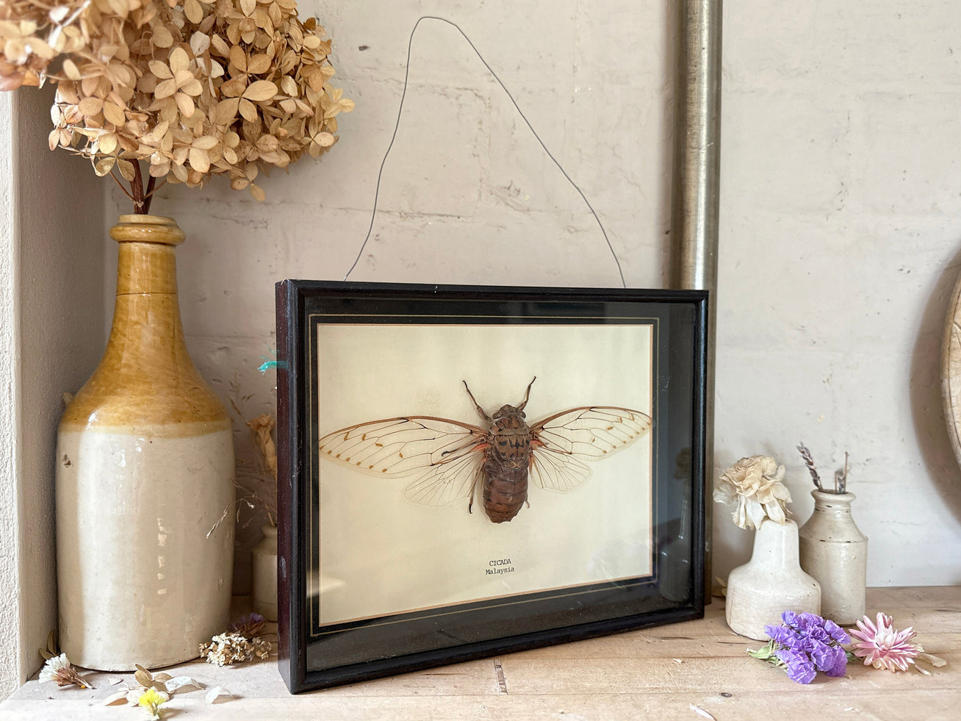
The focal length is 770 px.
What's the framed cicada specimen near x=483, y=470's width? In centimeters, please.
approximately 24.6 centimeters

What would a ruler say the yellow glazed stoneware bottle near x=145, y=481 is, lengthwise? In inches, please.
approximately 9.2 inches

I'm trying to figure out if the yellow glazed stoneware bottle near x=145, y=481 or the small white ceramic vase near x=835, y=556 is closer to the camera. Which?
the yellow glazed stoneware bottle

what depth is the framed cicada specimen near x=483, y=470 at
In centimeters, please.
approximately 42.7 centimeters

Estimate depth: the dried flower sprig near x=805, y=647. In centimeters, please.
approximately 40.6 centimeters

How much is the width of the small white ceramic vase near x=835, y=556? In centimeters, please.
approximately 4.1 centimeters

